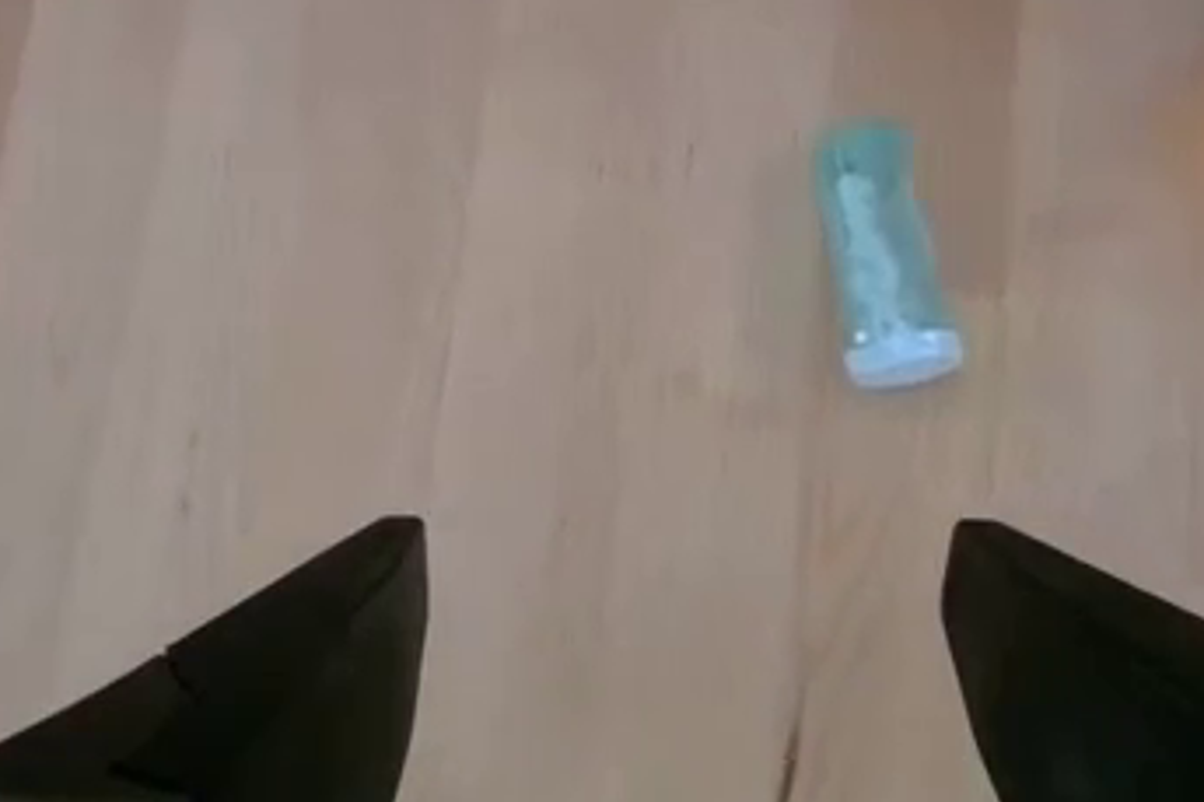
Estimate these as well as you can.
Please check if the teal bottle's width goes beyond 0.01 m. Yes
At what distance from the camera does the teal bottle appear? 0.28 m from the camera.
